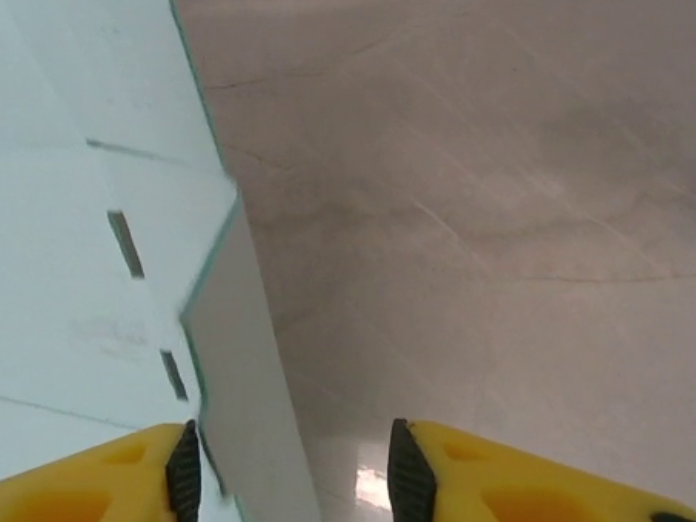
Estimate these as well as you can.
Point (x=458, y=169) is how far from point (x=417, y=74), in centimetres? 2.6
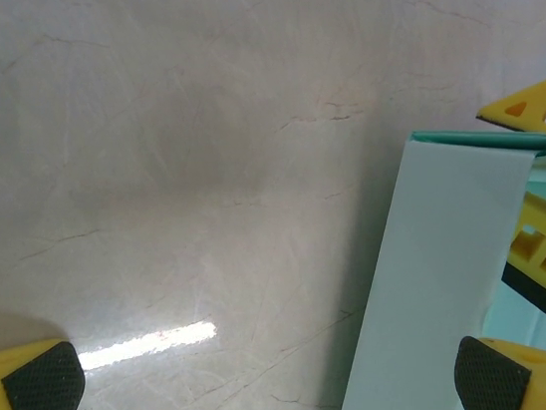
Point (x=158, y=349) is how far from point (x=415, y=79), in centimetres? 13.9
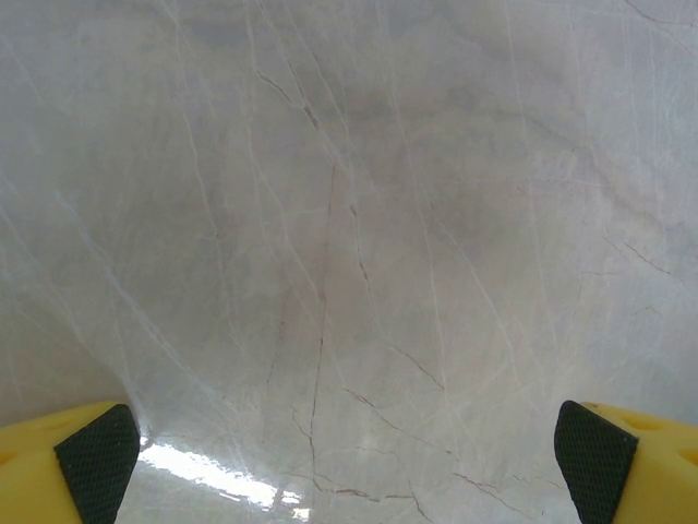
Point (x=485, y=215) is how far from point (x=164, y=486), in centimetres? 10.8
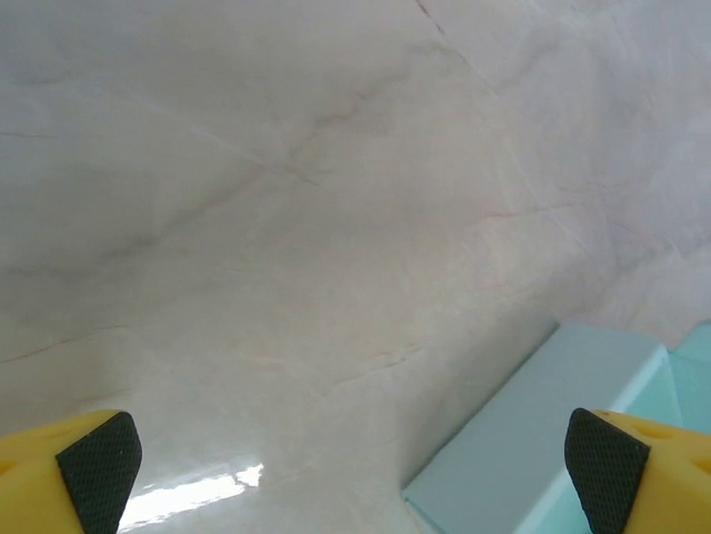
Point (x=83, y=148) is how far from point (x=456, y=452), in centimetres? 14.8
